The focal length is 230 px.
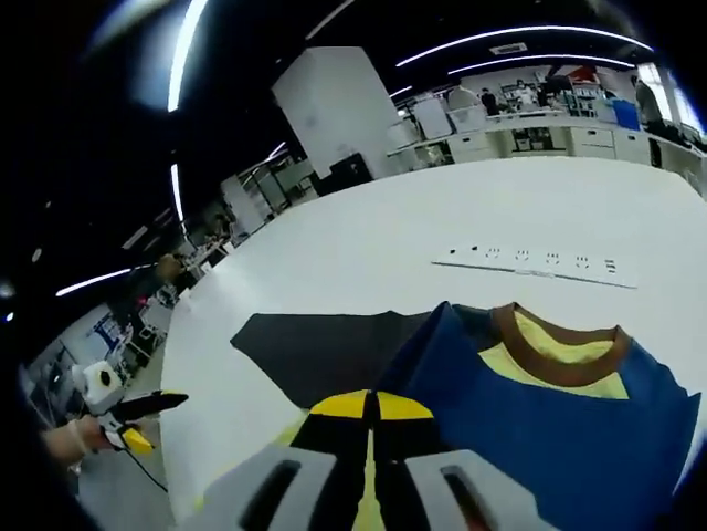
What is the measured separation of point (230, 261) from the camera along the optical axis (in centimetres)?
113.8

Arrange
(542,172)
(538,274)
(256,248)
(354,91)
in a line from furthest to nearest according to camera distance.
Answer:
(354,91) > (256,248) > (542,172) > (538,274)

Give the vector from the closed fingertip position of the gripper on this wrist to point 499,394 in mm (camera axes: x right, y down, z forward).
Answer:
(88, 29, 13)

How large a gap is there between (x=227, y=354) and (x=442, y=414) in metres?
0.390

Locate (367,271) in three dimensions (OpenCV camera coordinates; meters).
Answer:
(0.000, -0.018, 0.385)

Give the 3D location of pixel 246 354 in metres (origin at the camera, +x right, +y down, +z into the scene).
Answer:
(-0.200, 0.119, 0.336)

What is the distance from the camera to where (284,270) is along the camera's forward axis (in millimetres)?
571

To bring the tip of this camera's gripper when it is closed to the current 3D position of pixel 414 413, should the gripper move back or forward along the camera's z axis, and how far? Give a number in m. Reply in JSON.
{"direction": "back", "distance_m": 0.042}

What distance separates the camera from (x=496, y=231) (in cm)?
31.7

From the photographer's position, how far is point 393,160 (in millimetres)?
2350

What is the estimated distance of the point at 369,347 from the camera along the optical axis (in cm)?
24.7

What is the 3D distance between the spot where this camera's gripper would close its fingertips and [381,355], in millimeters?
104

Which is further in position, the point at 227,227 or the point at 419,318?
the point at 227,227

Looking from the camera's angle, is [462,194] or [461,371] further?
[462,194]

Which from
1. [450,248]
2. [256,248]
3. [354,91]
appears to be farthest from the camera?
[354,91]

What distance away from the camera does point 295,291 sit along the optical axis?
1.457 ft

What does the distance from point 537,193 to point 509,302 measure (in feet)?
1.052

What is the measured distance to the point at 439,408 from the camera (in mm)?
146

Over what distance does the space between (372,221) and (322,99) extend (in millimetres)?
2471

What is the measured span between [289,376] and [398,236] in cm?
31.9

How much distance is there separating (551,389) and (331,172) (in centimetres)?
276.1

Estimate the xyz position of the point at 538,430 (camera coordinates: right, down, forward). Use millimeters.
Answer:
(116, 101, 102)

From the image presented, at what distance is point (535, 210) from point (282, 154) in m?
5.539

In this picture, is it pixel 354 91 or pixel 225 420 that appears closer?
pixel 225 420

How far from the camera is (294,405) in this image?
0.221 m

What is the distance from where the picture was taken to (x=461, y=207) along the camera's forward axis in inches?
17.28

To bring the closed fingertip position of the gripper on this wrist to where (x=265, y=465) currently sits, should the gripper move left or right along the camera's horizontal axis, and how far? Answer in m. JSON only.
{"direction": "left", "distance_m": 0.040}
